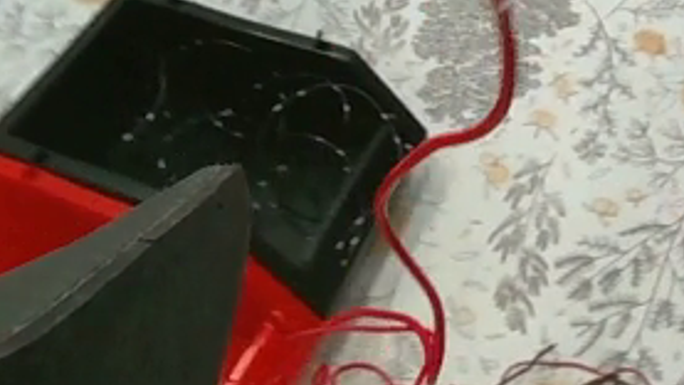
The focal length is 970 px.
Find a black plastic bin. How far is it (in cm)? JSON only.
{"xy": [171, 87], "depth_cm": 56.5}
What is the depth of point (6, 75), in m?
0.59
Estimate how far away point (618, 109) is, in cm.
57.5
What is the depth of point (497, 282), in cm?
49.9
